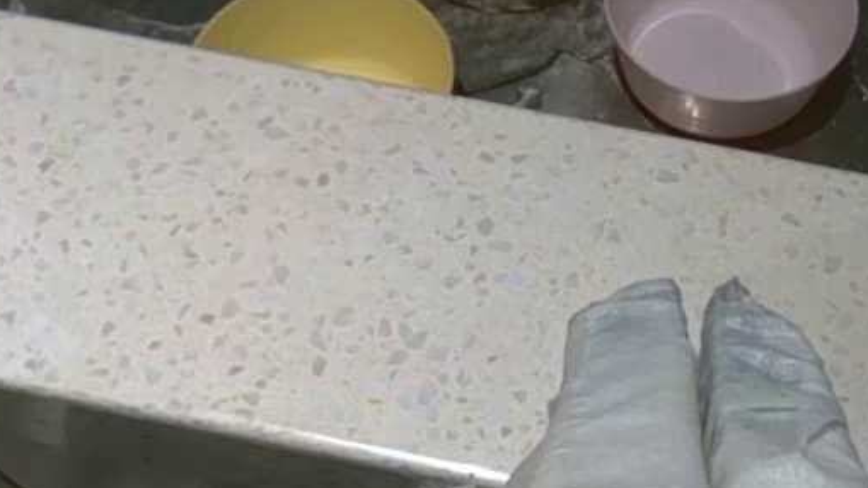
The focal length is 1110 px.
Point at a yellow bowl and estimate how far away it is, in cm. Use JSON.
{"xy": [323, 19], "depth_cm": 52.4}
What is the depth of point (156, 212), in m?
0.264
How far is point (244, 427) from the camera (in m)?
0.243
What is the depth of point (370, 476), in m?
0.248
